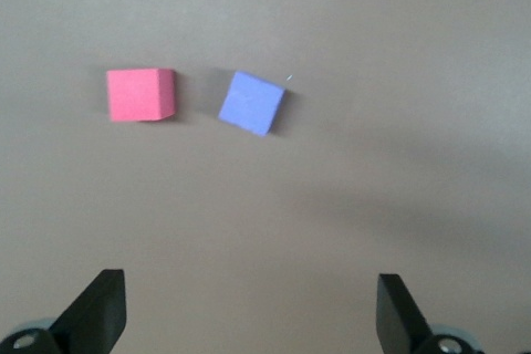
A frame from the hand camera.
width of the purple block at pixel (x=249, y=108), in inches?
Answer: About 2.3 inches across.
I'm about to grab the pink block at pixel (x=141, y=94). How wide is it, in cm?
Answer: Around 7.7 centimetres, I'd say.
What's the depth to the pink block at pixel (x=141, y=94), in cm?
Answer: It's about 49.7 centimetres away.
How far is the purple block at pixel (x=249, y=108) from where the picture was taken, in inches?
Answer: Estimated at 19.4 inches.
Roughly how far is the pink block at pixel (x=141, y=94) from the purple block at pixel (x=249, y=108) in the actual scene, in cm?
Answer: Looks like 12.8 centimetres.
